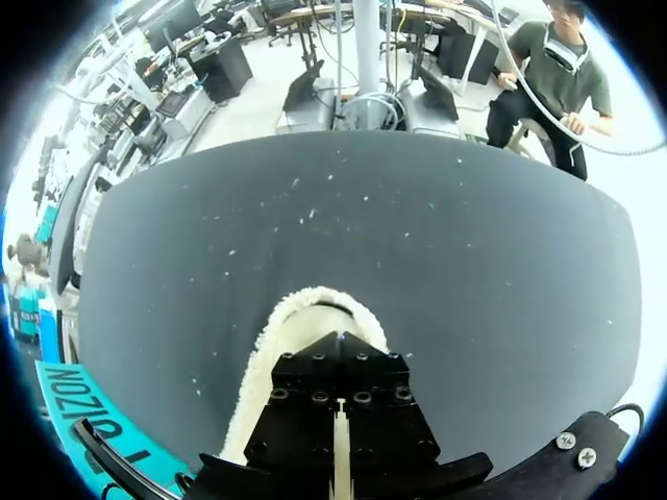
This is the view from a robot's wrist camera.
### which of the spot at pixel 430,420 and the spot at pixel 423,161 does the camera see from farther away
the spot at pixel 423,161

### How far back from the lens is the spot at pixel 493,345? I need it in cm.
approx. 13.0 centimetres

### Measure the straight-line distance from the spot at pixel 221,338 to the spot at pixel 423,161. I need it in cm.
approx. 23.3 centimetres

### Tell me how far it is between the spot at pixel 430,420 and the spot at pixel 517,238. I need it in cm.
approx. 16.8 centimetres

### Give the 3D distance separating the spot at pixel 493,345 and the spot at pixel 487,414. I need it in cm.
approx. 6.2 centimetres

